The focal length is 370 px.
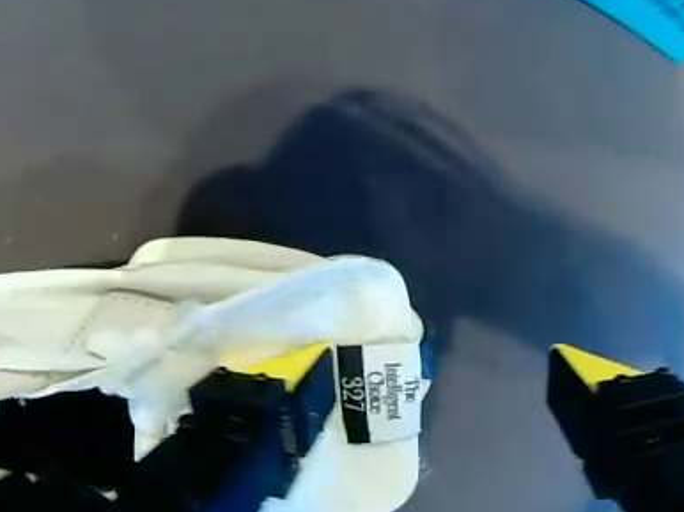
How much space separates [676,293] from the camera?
0.898 feet

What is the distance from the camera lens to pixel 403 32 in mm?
175

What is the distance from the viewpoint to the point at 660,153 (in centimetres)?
25.6

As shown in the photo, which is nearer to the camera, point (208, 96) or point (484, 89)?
point (208, 96)

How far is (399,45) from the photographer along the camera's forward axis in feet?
0.573

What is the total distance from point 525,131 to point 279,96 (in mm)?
149

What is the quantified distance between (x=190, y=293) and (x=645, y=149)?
0.364 meters

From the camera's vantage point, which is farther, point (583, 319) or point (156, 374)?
point (583, 319)

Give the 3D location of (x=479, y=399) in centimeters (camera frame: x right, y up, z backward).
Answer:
(7.6, -8.7, -19.9)

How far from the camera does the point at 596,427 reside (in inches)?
2.66

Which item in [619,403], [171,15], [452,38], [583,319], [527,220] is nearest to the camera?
[619,403]

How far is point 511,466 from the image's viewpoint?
21.0cm

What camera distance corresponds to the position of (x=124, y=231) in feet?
0.474

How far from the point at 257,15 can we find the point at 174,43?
0.043 metres

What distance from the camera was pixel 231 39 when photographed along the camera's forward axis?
15.1 cm

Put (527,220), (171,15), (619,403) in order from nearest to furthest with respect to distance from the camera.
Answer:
(619,403) < (171,15) < (527,220)

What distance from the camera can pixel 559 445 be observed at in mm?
224

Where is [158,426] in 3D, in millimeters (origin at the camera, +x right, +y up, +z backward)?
(-69, -60, -112)

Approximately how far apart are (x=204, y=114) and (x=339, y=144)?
0.214 ft

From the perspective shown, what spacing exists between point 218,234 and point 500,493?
0.241m

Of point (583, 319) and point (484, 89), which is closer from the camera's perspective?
point (484, 89)

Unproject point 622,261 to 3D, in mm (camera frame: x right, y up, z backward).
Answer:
(221, -10, -237)

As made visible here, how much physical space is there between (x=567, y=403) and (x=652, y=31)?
39.3cm
